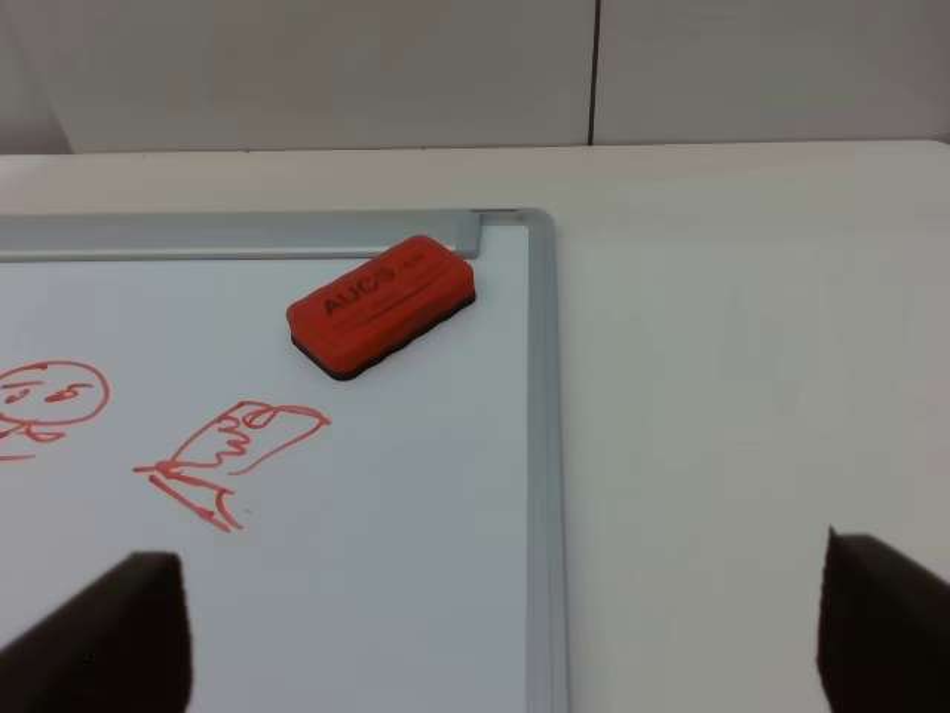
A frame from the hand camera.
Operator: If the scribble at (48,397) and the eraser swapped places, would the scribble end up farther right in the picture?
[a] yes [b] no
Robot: a
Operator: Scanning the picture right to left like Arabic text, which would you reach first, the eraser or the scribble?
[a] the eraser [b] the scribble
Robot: a
